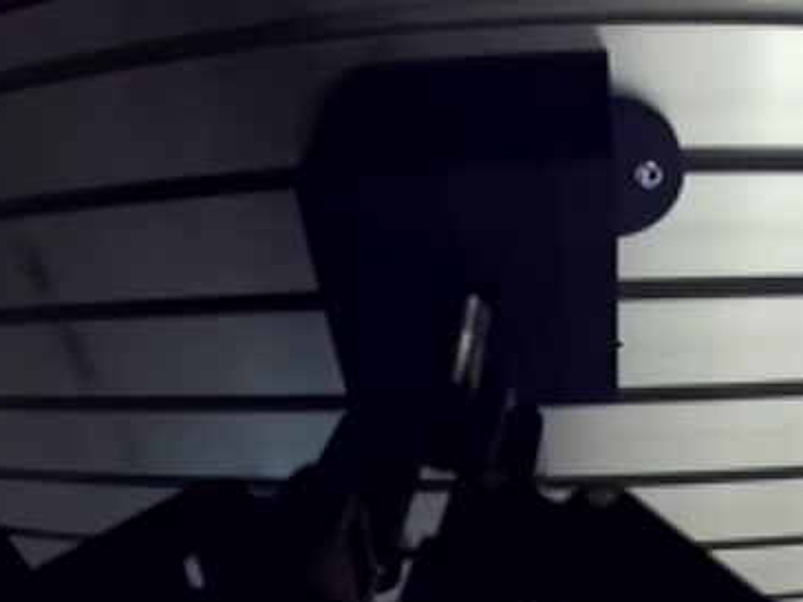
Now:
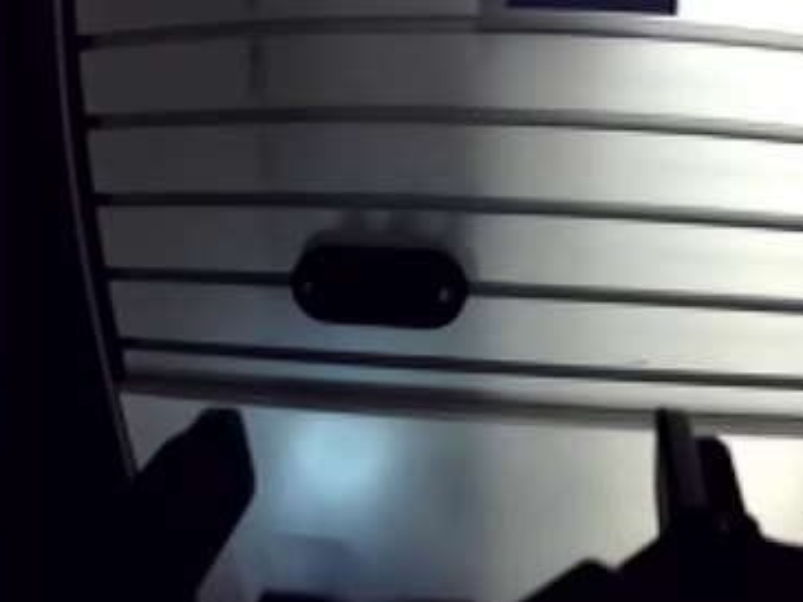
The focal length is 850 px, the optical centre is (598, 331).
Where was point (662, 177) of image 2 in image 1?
[625, 447]
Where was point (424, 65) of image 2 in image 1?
[283, 349]
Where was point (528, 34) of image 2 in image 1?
hidden
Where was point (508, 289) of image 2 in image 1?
hidden
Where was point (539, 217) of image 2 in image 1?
hidden
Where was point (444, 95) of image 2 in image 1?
[320, 383]
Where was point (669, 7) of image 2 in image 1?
[617, 396]
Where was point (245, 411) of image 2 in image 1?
out of view
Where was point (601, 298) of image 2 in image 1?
hidden
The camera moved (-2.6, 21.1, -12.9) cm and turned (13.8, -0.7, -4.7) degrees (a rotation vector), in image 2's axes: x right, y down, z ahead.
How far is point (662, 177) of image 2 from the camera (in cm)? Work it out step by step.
Same point in image 1: (625, 447)
Lens distortion: small
Without the rotation = (625, 447) rotated by (-13.8, 0.7, 4.7) degrees = (619, 669)
Parallax in y = 669 - 177 = 492 px
Pixels from centre = 669 - 331 = 338 px
Depth = (focal length * move down - pixels from centre * move ahead) / parallax = (850 * 21.1 - 338 * (-12.9)) / 492 = (17935 - (-4360.2)) / 492 = 22295.2 / 492 = 45.3 cm
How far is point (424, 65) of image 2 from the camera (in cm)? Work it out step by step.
Same point in image 1: (283, 349)
Lens distortion: too large to triangulate
Depth: about 42.7 cm
